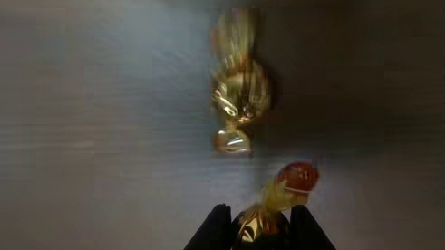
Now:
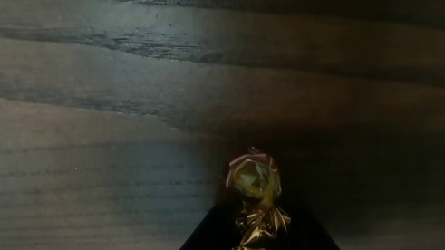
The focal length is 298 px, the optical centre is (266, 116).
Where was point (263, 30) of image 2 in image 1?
out of view
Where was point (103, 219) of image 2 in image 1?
[110, 89]
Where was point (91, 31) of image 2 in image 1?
out of view
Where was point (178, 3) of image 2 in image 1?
out of view
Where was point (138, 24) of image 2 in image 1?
out of view
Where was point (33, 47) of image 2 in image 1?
out of view
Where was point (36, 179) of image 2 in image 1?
[58, 51]
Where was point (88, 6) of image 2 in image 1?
out of view
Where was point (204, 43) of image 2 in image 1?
out of view
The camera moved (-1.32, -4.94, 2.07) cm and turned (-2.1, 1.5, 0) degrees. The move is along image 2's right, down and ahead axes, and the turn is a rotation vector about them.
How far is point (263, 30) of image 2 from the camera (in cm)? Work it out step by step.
Same point in image 1: out of view, so can't triangulate
Depth by eye: about 7.5 cm
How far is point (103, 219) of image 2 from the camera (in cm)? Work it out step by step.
Same point in image 1: (110, 89)
Lens distortion: small
Corrected for the turn = (110, 89) rotated by (2.1, -1.5, 0) degrees = (99, 77)
Parallax in y = 77 - 219 = -142 px
Pixels from centre = 77 - 116 = -39 px
Depth = (focal length * move down - pixels from centre * move ahead) / parallax = (298 * (-4.94) - (-39) * 2.07) / (-142) = (-1472.12 - (-80.73)) / (-142) = -1391.39 / (-142) = 9.8 cm
